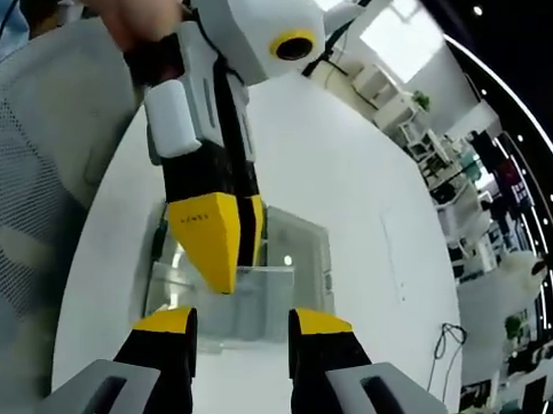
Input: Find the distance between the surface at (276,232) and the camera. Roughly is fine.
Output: 309mm
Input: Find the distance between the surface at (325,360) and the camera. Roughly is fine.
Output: 67mm
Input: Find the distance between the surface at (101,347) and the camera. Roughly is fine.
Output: 154mm
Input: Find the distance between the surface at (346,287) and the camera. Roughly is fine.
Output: 383mm
